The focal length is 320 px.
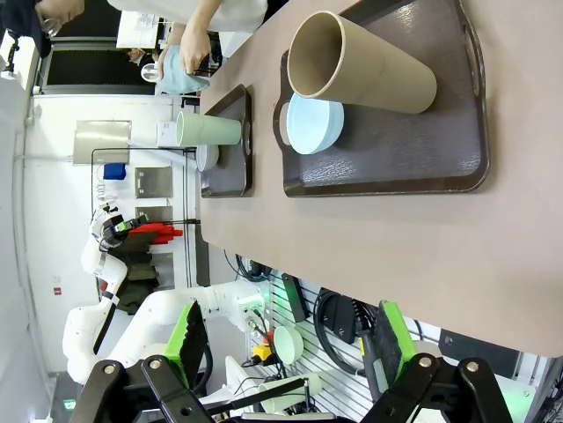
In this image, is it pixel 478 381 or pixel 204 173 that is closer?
pixel 478 381

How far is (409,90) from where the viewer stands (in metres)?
0.299

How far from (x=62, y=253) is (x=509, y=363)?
4462 mm

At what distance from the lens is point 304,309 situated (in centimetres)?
85.8

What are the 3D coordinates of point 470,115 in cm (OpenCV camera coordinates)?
(20.0, -11.1, 29.3)

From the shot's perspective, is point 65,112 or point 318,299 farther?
point 65,112

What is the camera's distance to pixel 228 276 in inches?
135.92

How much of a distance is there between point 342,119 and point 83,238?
4.152m

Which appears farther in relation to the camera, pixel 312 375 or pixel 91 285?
pixel 91 285

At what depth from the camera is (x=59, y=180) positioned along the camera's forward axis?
3374 millimetres

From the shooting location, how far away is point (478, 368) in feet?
0.270

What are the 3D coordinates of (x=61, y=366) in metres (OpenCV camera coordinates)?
(-3.178, 2.080, 3.379)

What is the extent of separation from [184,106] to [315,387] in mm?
3867

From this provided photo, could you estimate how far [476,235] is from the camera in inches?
11.90

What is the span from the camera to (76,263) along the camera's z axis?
3530 millimetres

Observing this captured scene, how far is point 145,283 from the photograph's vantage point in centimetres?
381.5

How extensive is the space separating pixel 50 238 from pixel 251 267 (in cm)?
370.1

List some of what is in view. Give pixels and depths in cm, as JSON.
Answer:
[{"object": "light blue bowl", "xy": [310, 125], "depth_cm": 46.1}, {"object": "tan-brown cup", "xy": [369, 70], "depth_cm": 25.6}]
